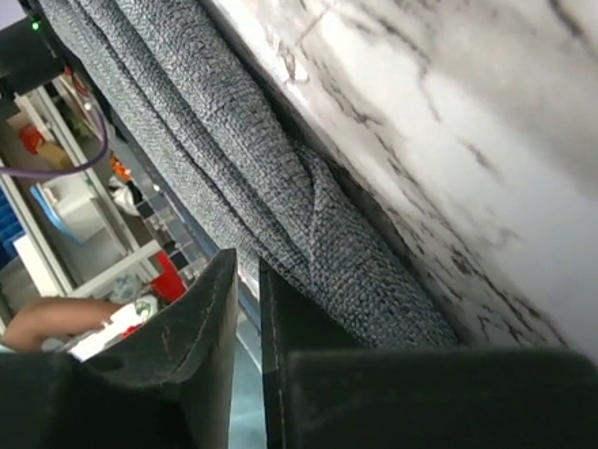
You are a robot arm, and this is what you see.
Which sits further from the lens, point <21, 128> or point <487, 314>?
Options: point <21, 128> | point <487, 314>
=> point <21, 128>
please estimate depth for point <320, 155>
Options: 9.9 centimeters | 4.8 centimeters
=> 9.9 centimeters
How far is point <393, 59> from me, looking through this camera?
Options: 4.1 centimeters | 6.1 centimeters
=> 6.1 centimeters
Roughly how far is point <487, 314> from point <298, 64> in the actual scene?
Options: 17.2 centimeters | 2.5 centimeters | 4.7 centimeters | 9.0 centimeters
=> 4.7 centimeters
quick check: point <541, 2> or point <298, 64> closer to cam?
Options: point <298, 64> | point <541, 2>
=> point <541, 2>
